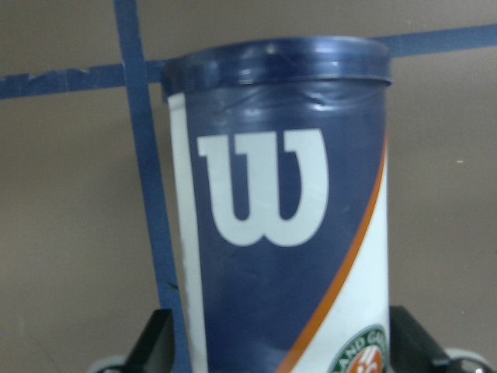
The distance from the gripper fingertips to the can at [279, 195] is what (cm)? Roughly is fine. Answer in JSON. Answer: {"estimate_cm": 9}
